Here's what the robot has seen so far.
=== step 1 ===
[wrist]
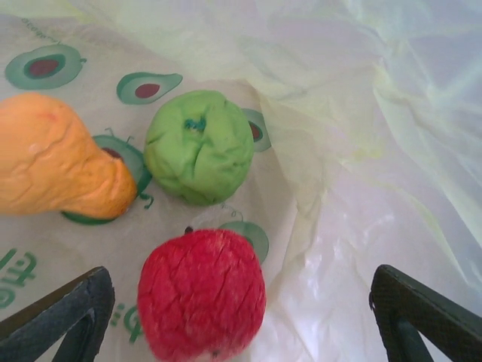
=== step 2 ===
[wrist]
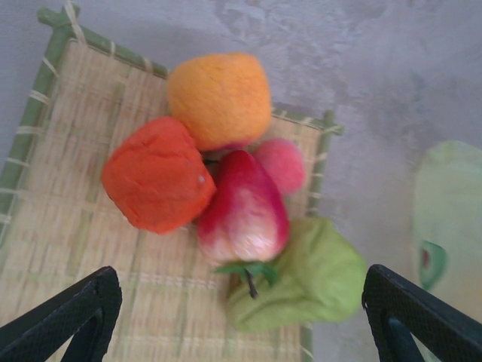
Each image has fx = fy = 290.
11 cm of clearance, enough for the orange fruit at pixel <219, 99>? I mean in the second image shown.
Yep
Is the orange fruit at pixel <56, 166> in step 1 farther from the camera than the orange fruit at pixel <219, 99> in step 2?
Nope
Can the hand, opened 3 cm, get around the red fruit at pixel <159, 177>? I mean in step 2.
Nope
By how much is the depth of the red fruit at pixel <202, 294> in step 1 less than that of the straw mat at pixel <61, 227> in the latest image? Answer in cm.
4.4 cm
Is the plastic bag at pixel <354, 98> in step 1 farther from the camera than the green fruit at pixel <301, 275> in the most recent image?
Yep
